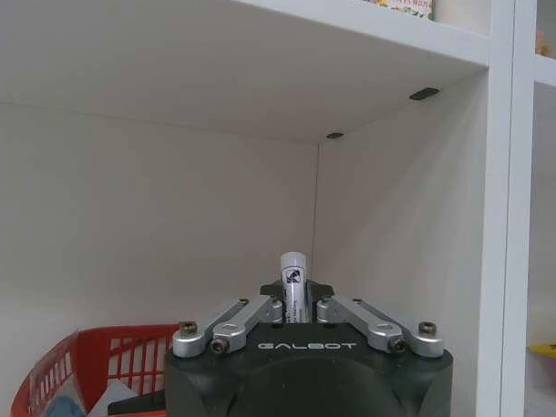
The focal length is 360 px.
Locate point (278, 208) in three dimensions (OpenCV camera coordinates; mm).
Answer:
(1, 0, 414)

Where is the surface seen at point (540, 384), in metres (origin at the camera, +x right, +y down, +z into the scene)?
(0.403, 0.270, 0.540)

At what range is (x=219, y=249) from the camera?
1.284 ft

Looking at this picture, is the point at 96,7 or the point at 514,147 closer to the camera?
the point at 96,7

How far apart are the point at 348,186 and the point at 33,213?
1.005ft

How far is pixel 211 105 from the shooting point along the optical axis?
306mm

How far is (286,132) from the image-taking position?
0.383 metres

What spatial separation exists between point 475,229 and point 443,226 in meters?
0.025

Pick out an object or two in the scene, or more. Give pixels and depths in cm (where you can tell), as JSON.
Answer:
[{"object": "red basket", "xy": [87, 363], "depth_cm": 32.0}, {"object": "white marker", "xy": [292, 269]}]

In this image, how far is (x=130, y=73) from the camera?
247mm

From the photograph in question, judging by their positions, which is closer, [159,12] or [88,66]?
[159,12]

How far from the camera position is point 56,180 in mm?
342

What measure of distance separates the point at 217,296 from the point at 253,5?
30.1 cm

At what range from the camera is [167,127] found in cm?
37.5

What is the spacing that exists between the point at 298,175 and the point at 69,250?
0.833ft

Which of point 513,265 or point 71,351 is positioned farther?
point 71,351

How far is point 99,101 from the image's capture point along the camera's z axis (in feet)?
1.021

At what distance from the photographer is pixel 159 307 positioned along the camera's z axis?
37.0cm
